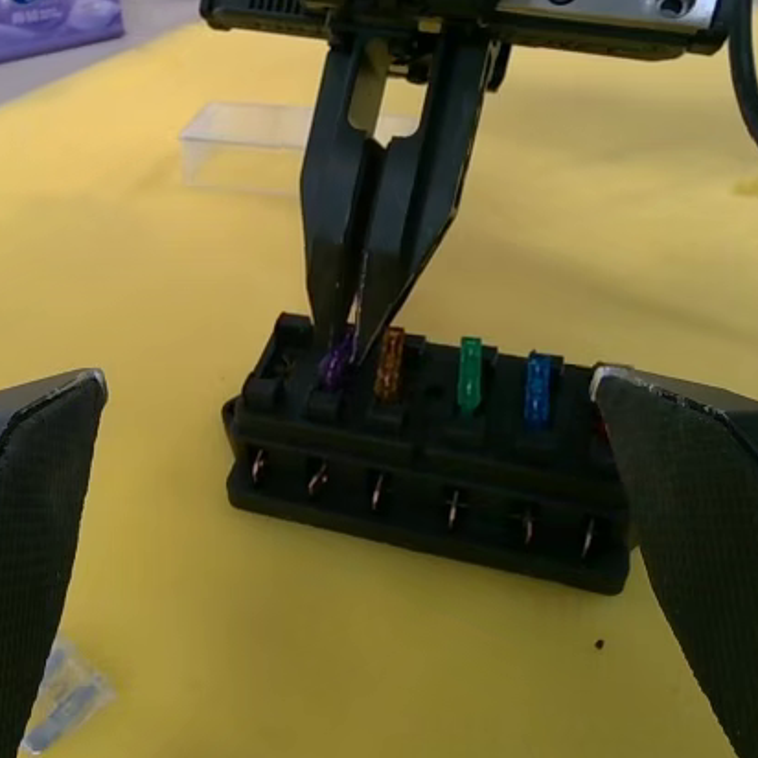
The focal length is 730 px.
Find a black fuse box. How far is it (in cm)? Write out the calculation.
Pixel: (495, 490)
Endpoints: (412, 547), (458, 350)
Apparent span = √((458 - 412)² + (547 - 350)²) = 202 px
Actual span ≈ 4.8 cm
Distance from the camera = focal length · actual span / apparent span = 730 · 4.8 / 202 = 17.3 cm
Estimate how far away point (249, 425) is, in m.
0.18
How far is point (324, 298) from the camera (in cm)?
17.9
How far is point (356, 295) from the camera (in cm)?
18.0
